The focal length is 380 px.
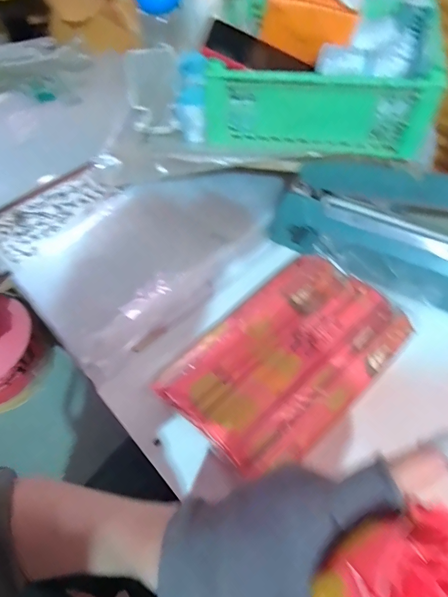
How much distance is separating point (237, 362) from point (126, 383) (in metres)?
0.142

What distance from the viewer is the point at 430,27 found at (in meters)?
0.496

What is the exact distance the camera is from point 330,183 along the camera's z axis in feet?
1.659

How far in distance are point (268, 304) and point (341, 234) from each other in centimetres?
13.2

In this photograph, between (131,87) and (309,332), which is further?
(131,87)

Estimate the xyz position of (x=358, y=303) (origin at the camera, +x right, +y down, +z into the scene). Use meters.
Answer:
(0.163, 0.007, 0.471)

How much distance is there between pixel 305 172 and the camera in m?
0.520

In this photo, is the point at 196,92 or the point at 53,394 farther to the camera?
the point at 53,394

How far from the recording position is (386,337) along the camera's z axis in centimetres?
45.2

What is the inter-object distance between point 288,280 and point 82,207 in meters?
0.331

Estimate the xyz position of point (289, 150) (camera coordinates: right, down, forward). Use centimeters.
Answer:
(9.2, -20.8, 54.9)

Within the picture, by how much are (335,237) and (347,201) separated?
4.6cm

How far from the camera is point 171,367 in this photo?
0.467m

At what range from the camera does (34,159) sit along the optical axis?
0.973 meters

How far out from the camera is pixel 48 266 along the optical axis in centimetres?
56.1

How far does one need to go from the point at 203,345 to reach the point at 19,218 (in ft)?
1.034

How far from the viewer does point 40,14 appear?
4.352ft

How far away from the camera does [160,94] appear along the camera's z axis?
0.527 metres

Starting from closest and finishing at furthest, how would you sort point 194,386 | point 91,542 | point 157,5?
1. point 91,542
2. point 194,386
3. point 157,5

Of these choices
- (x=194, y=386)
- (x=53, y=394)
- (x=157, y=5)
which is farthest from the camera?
(x=53, y=394)

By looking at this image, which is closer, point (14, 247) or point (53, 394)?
point (14, 247)

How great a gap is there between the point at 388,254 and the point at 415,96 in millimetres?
183

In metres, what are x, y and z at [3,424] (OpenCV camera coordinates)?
(-0.544, 0.311, 0.916)
